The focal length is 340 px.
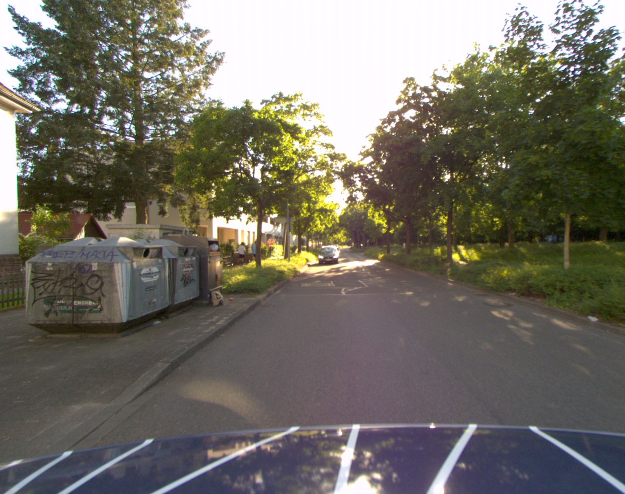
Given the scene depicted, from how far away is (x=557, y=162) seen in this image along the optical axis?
303 inches

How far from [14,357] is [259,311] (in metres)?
4.85

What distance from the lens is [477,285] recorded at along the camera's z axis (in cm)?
1178

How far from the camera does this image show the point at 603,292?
7.08 metres

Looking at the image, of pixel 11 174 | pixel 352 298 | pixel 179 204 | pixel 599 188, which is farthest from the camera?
pixel 179 204

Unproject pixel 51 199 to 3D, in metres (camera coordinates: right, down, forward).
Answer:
(-18.06, -3.31, 27.02)

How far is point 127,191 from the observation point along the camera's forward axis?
1025 inches

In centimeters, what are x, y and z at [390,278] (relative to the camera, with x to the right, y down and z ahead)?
(414, 166, 1750)

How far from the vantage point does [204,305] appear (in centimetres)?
878

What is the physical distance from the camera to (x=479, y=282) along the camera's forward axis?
11459 mm

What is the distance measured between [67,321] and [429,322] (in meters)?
6.43

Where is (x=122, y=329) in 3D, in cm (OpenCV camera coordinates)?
(-293, 131, 588)

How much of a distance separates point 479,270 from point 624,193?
522cm

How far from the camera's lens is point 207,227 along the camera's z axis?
39.9 m

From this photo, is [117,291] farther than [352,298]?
No

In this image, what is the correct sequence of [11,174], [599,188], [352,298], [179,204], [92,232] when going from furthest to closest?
1. [179,204]
2. [92,232]
3. [11,174]
4. [352,298]
5. [599,188]

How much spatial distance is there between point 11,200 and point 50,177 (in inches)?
356

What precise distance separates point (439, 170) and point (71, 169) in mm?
21021

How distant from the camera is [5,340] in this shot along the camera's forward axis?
6.74 meters

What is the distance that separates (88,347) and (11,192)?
1147cm

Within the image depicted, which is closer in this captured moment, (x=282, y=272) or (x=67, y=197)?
(x=282, y=272)

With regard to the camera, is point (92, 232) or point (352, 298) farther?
point (92, 232)

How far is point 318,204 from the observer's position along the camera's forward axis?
3746 cm
